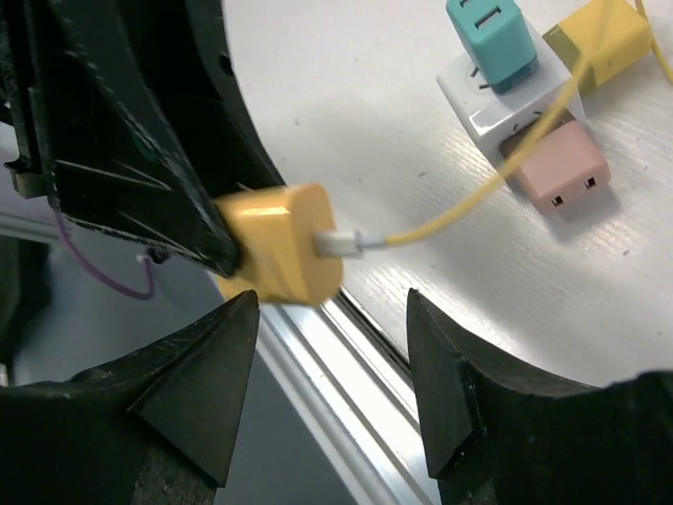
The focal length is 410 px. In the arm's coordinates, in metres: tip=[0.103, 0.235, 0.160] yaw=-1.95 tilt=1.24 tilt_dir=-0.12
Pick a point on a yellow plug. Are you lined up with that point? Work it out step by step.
Yellow plug: pixel (277, 221)
Where the gripper would land if lowered vertically: (330, 301)
Offset right in the picture ≈ 0.001 m
Offset up in the picture ≈ 0.023 m
Picture right, in the arm's axes = (cos(yaw), sin(yaw)) = (cos(-1.95), sin(-1.95)) = (-0.370, -0.929)
Picture up, in the arm's axes = (-sin(yaw), cos(yaw)) = (0.929, -0.370)
Move = offset right * picture right + offset up * picture up = 0.001 * (-0.370, -0.929) + 0.023 * (0.929, -0.370) = (0.021, -0.009) m
New position = tip + move = (0.103, 0.235) + (0.021, -0.009) = (0.124, 0.226) m
Distance to move = sqrt(0.021^2 + (-0.009)^2) = 0.023 m
Lined up (within 0.02 m)? 0.023 >= 0.02, so no
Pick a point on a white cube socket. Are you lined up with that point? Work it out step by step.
White cube socket: pixel (491, 118)
Where the gripper would land if lowered vertically: (330, 301)
Offset right in the picture ≈ 0.036 m
Offset up in the picture ≈ 0.112 m
Picture right, in the arm's axes = (cos(yaw), sin(yaw)) = (cos(-1.95), sin(-1.95)) = (-0.370, -0.929)
Picture up, in the arm's axes = (-sin(yaw), cos(yaw)) = (0.929, -0.370)
Move = offset right * picture right + offset up * picture up = 0.036 * (-0.370, -0.929) + 0.112 * (0.929, -0.370) = (0.091, -0.075) m
New position = tip + move = (0.103, 0.235) + (0.091, -0.075) = (0.194, 0.160) m
Distance to move = sqrt(0.091^2 + (-0.075)^2) = 0.118 m
Lined up (within 0.02 m)? 0.118 >= 0.02, so no
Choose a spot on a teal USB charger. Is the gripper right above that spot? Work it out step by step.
Teal USB charger: pixel (491, 28)
Where the gripper would land if lowered vertically: (330, 301)
Offset right in the picture ≈ 0.054 m
Offset up in the picture ≈ 0.129 m
Picture right, in the arm's axes = (cos(yaw), sin(yaw)) = (cos(-1.95), sin(-1.95)) = (-0.370, -0.929)
Picture up, in the arm's axes = (-sin(yaw), cos(yaw)) = (0.929, -0.370)
Move = offset right * picture right + offset up * picture up = 0.054 * (-0.370, -0.929) + 0.129 * (0.929, -0.370) = (0.100, -0.098) m
New position = tip + move = (0.103, 0.235) + (0.100, -0.098) = (0.203, 0.137) m
Distance to move = sqrt(0.100^2 + (-0.098)^2) = 0.140 m
Lined up (within 0.02 m)? 0.140 >= 0.02, so no
